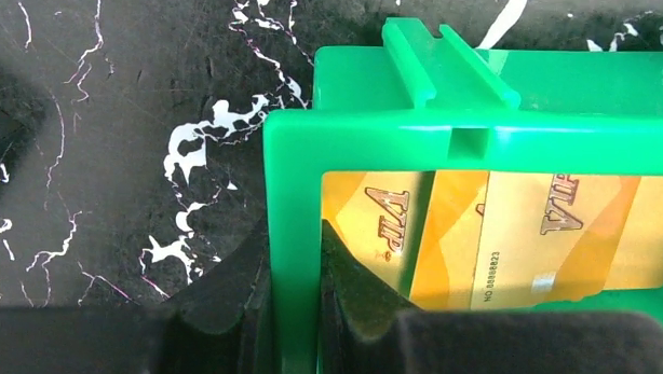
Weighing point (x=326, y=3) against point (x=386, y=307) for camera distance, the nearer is point (x=386, y=307).
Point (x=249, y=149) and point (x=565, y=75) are 108 mm apart.
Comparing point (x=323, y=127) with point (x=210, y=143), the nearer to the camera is point (x=323, y=127).
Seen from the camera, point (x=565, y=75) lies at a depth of 123 mm.
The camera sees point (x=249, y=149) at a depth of 178 mm.
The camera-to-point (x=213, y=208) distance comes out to 192 mm.
